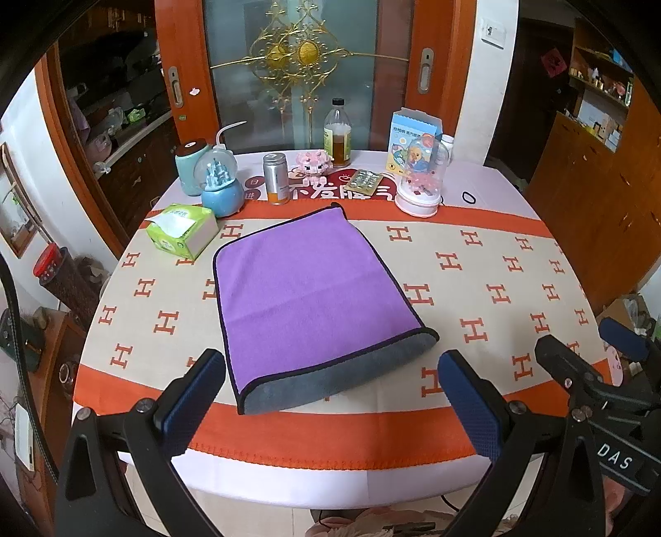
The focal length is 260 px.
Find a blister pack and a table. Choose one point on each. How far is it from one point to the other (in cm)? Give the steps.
Blister pack: pixel (364, 181), depth ≈ 61.3 cm
Table: pixel (475, 264), depth ≈ 45.1 cm
Offset in the image plane ≈ 30.1 cm
Depth offset = 61.3 − 45.1 = 16.2 cm
Straight-line distance = √(offset in the image plane² + depth offset²) = √(30.1² + 16.2²) = 34.2 cm
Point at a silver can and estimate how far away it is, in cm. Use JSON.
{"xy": [275, 179], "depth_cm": 50.3}
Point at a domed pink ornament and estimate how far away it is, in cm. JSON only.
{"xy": [419, 182], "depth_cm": 49.0}
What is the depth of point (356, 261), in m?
0.444
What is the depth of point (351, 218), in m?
0.523
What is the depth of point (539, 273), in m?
0.442
